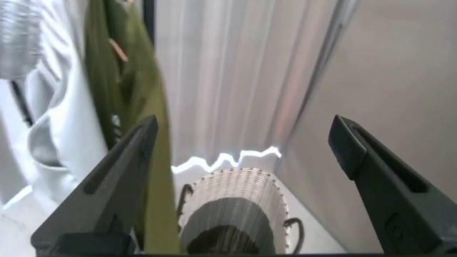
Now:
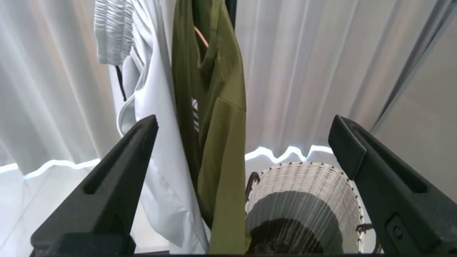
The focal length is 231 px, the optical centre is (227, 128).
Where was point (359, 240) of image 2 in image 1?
[286, 235]
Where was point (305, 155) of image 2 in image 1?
[237, 160]
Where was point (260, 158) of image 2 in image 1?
[193, 169]
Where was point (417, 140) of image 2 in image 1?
[325, 139]
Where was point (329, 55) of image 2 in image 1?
[250, 67]
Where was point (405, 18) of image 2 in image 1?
[308, 37]
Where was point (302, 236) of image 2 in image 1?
[239, 240]
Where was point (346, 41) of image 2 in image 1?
[264, 55]
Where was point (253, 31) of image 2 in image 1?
[178, 43]
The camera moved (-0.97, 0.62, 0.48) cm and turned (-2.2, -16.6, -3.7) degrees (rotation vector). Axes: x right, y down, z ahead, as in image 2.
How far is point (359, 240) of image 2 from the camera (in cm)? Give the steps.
Match in image 1: (286, 235)
Lens distortion: small
With the camera's turn undone = (286, 235) rotated by (2.2, 16.6, 3.7) degrees = (355, 243)
Parallax in x = 355 - 359 = -4 px, too small to triangulate
Depth ~ 58.8 cm
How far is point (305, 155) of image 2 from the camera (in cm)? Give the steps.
Match in image 1: (237, 160)
Lens distortion: small
With the camera's turn undone = (237, 160) rotated by (2.2, 16.6, 3.7) degrees = (305, 155)
Parallax in x = 305 - 305 = 0 px, too small to triangulate
Depth ~ 157.0 cm
